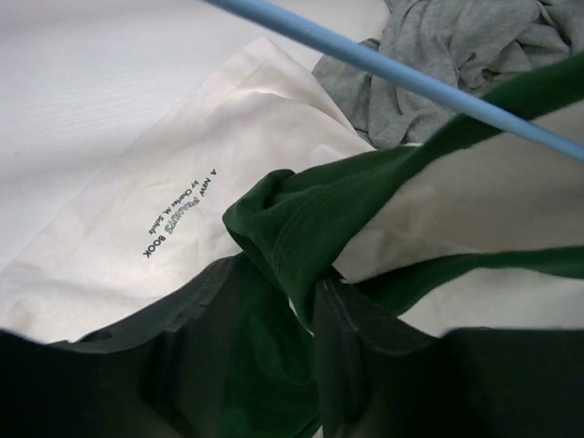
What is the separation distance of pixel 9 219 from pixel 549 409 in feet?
1.127

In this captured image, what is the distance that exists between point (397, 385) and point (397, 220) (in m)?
0.124

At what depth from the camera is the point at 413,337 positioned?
7.3 cm

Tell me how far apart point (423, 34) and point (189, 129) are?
21.7 centimetres

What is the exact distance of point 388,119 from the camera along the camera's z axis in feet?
1.000

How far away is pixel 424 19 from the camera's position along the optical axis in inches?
12.84

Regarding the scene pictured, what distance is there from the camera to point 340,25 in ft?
1.214

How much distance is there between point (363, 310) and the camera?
0.301 ft

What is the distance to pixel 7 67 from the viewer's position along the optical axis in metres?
0.317

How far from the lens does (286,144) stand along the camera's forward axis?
312 mm

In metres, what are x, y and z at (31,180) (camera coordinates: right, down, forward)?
(-0.208, -0.031, 0.288)

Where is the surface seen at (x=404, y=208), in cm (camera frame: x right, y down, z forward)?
(4.9, -0.4, 16.2)

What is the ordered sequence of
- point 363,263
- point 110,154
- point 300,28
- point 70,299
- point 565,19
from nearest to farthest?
point 300,28 < point 363,263 < point 70,299 < point 110,154 < point 565,19

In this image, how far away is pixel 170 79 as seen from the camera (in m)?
0.331

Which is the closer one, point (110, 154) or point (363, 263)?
point (363, 263)

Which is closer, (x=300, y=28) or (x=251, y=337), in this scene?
(x=300, y=28)

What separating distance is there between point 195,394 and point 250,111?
278 mm

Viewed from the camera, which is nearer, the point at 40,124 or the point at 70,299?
the point at 70,299

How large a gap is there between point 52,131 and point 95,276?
0.434ft

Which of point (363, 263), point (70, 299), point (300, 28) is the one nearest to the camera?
point (300, 28)

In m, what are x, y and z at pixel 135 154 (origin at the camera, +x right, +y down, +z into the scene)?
(-0.130, -0.054, 0.304)

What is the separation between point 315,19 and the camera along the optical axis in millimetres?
370

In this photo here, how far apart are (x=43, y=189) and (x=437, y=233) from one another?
291mm
